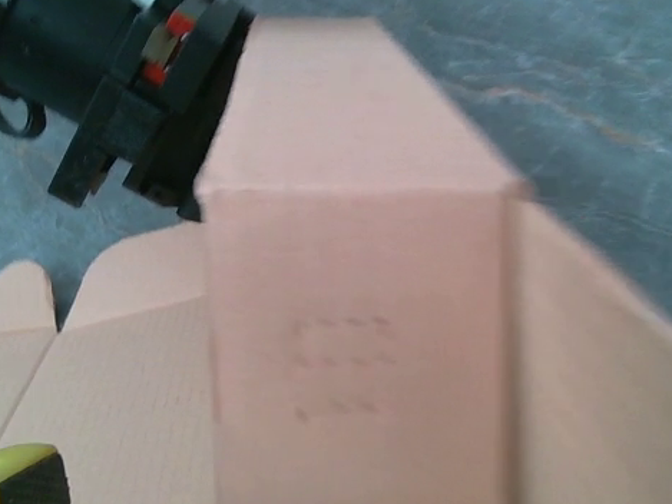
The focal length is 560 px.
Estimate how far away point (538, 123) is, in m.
0.271
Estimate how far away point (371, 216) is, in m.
0.065
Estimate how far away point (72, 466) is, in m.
0.198
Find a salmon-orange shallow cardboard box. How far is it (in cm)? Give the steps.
Position in the image: (354, 199)
Endpoints: (209, 289), (506, 289)
Size in the image = 506 - 209 = 297 px
Physical size ≈ 3.5 cm
Depth = focal length * physical size / size in the image = 560 * 3.5 / 297 = 6.6 cm
